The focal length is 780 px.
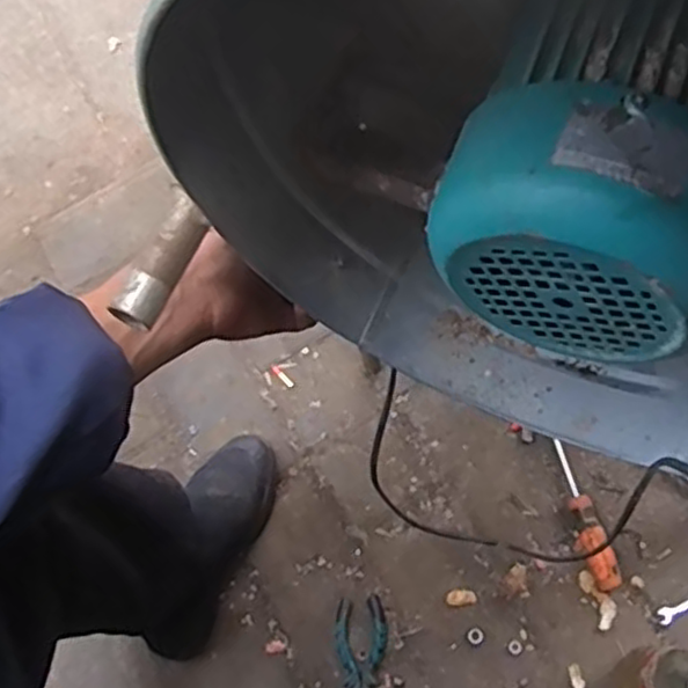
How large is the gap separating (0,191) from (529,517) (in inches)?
42.92

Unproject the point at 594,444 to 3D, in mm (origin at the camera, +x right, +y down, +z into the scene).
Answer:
(165, 66, 499)

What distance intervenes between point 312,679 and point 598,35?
2.480ft

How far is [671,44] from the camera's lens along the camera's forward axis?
1.009 feet

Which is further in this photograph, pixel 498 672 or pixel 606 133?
pixel 498 672

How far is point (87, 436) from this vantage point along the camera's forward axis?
43.4cm

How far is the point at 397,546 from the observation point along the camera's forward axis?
0.906m

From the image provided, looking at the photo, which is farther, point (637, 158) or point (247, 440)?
point (247, 440)

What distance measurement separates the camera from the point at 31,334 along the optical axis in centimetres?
44.0

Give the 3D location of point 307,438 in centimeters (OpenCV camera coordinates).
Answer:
(-4.4, 12.0, 97.7)

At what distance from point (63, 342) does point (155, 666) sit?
59.8 centimetres

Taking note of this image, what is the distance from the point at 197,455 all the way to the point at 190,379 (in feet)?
0.327

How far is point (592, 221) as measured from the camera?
28.6cm

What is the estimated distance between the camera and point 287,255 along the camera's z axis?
476mm

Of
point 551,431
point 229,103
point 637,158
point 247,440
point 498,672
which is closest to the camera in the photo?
point 637,158

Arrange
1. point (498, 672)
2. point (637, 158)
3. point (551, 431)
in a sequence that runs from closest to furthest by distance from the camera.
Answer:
point (637, 158) < point (551, 431) < point (498, 672)

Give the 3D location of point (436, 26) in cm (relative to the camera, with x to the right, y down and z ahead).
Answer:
(5.6, -18.9, 47.9)

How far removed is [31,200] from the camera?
1.436 m

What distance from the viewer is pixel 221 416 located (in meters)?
1.002

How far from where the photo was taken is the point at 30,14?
5.266 feet

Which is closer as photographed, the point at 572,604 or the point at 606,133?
the point at 606,133

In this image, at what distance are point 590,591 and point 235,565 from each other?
0.413 meters

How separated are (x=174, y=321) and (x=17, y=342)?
0.315 ft
